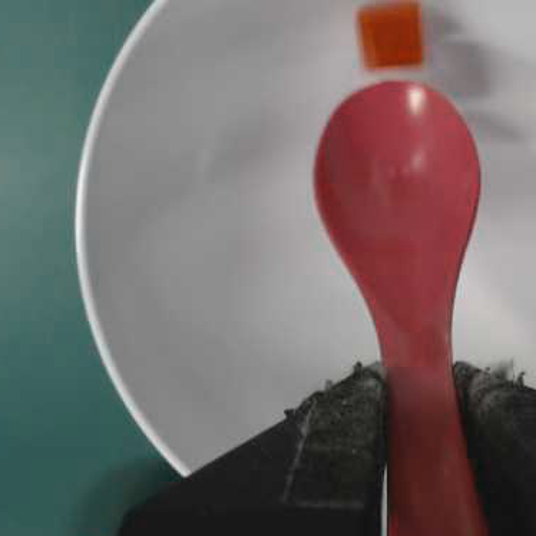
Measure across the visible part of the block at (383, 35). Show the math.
True span ≈ 1.7 cm
Edge pixels: (359, 35), (422, 35)
Span in the image = 422 - 359 = 63 px
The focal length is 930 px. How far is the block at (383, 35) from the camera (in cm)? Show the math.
Distance = focal length × true span / span in the image = 930 × 1.7 / 63 = 25.1 cm
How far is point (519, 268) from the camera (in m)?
0.266
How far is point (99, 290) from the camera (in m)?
0.223
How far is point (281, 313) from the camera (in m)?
0.270
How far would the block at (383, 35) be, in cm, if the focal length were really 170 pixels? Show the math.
Distance = focal length × true span / span in the image = 170 × 1.7 / 63 = 4.6 cm
